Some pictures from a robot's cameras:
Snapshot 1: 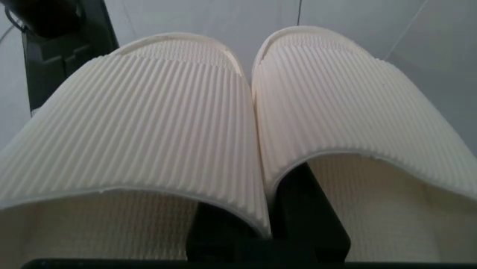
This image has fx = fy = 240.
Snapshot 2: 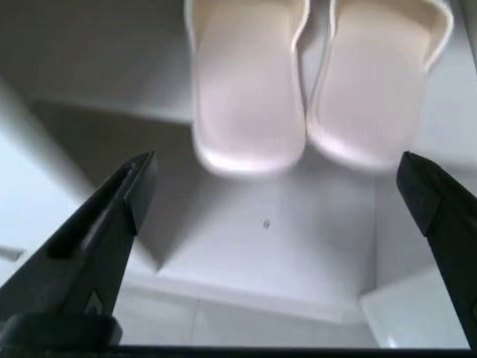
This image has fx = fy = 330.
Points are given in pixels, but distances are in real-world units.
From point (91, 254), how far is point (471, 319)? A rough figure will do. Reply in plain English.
Straight-line distance, point (91, 254) to point (471, 319): 10 centimeters.

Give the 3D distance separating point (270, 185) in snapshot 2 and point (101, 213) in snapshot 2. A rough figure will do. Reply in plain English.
Going straight from point (270, 185) in snapshot 2 to point (101, 213) in snapshot 2 covers 35 centimeters.

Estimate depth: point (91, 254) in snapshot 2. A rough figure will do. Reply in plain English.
The depth of point (91, 254) in snapshot 2 is 8 centimeters.

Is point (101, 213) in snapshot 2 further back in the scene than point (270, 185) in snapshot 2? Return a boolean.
False

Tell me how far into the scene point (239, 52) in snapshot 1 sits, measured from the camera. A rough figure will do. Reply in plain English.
Relative to the camera, point (239, 52) in snapshot 1 sits at a depth of 70 centimeters.

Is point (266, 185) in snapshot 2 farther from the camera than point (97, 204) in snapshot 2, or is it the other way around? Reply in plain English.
As for point (266, 185) in snapshot 2 and point (97, 204) in snapshot 2, the farther away is point (266, 185) in snapshot 2.

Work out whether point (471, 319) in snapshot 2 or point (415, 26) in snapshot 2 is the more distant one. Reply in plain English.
Comparing point (415, 26) in snapshot 2 and point (471, 319) in snapshot 2, the more distant object is point (415, 26) in snapshot 2.

